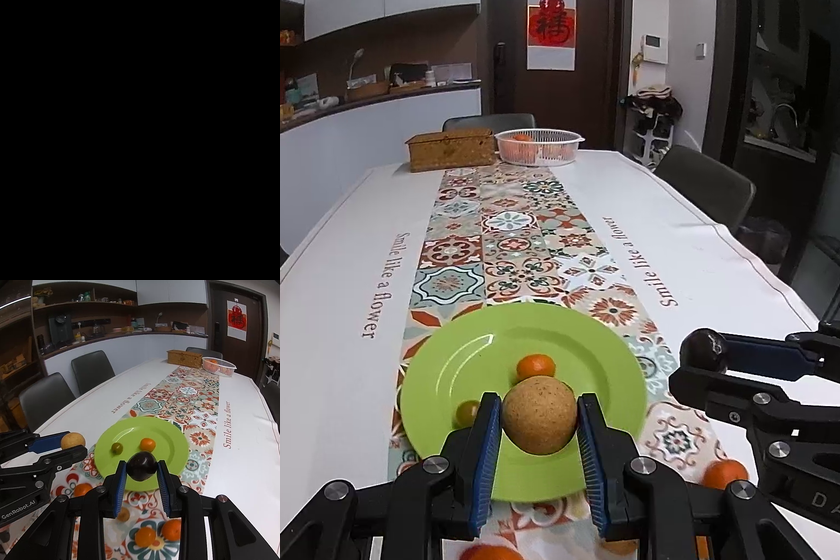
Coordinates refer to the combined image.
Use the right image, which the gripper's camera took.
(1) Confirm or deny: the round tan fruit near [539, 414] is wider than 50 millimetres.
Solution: No
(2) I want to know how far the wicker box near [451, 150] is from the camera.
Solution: 864 millimetres
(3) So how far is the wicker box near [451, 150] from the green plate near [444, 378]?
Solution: 794 millimetres
